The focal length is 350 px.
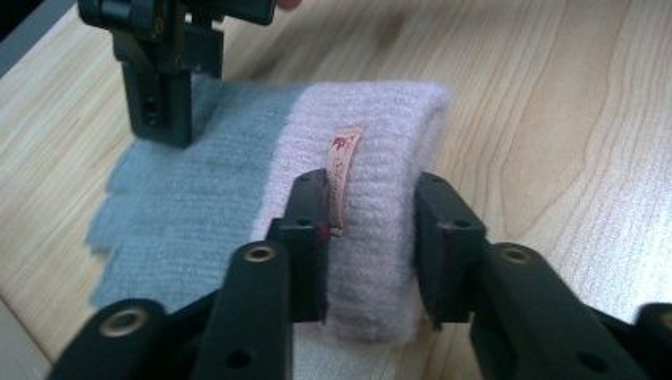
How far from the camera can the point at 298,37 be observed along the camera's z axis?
0.196 m

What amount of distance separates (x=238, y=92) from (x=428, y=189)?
0.387ft

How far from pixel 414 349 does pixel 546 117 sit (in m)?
0.091

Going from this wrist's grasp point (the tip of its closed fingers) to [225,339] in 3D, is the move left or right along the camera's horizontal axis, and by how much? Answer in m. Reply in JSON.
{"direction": "left", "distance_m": 0.026}

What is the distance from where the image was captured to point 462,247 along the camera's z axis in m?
0.072

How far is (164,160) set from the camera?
0.163 meters

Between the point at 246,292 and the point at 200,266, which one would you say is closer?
the point at 246,292

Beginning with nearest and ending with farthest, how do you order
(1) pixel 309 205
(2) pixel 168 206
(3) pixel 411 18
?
(1) pixel 309 205 → (2) pixel 168 206 → (3) pixel 411 18

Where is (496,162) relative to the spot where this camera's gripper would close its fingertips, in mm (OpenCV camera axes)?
(46, -17, 6)

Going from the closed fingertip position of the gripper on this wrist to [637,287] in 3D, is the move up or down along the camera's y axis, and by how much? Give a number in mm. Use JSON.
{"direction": "down", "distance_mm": 18}

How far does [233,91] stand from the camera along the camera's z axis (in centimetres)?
17.1

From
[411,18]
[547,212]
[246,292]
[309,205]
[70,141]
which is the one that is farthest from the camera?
[70,141]

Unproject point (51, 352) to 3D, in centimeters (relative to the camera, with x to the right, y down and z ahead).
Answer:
(-12.5, 7.1, 15.0)

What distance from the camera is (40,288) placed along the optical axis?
0.173 m

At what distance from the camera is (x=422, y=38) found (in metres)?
0.160

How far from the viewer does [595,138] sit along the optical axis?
0.111m

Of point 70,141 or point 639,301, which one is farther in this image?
point 70,141

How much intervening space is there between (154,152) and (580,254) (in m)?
0.176

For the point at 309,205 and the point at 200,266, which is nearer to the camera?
the point at 309,205

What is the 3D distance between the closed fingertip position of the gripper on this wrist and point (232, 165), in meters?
0.064

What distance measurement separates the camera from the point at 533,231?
0.344 ft

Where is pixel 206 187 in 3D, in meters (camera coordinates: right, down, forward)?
(-0.054, -0.001, 0.144)

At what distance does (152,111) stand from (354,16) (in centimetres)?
11.5

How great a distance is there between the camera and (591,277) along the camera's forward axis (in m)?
0.094

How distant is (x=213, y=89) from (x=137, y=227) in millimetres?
76

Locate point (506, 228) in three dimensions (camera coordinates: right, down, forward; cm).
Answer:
(5.4, 1.2, 10.8)

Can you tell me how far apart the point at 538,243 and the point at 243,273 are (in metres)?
0.087
